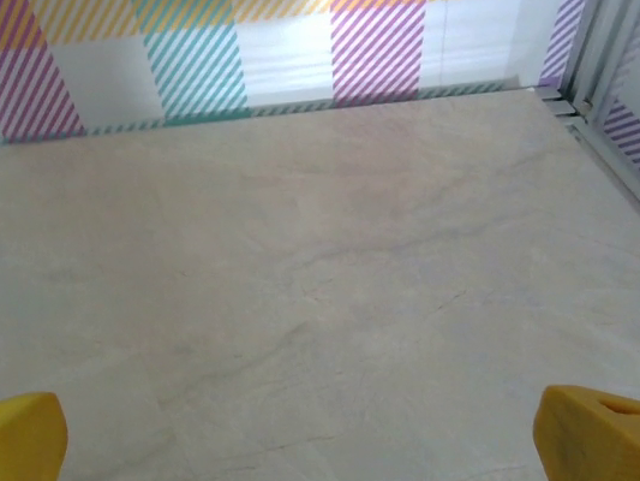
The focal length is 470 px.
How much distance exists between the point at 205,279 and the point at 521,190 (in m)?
0.243

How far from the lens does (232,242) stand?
1.112ft

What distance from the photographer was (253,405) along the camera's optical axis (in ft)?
0.825

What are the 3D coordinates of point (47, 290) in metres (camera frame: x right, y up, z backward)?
(-0.188, -0.034, -0.313)

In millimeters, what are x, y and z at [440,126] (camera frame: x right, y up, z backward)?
(107, 102, -431)

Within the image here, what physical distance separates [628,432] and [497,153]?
0.356 meters

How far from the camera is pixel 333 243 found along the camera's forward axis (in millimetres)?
334

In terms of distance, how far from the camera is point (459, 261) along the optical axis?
0.318 m

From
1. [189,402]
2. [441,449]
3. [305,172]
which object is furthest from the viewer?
[305,172]

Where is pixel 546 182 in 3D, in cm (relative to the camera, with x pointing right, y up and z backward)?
(17.3, 4.5, -37.1)

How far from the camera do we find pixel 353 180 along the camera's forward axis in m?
0.381

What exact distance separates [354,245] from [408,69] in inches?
9.33

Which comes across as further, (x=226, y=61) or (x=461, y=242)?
(x=226, y=61)

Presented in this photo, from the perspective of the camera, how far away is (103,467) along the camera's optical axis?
231 mm

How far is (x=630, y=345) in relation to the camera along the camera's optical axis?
0.270 metres

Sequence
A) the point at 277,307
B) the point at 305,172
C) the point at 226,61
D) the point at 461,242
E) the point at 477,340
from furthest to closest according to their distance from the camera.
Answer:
the point at 226,61
the point at 305,172
the point at 461,242
the point at 277,307
the point at 477,340

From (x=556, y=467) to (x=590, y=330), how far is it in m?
0.218

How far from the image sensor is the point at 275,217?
356 millimetres

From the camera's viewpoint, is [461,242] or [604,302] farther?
[461,242]

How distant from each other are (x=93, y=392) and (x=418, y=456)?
179 millimetres

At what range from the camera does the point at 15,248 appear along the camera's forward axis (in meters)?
0.344

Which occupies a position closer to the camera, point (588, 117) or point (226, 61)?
point (226, 61)
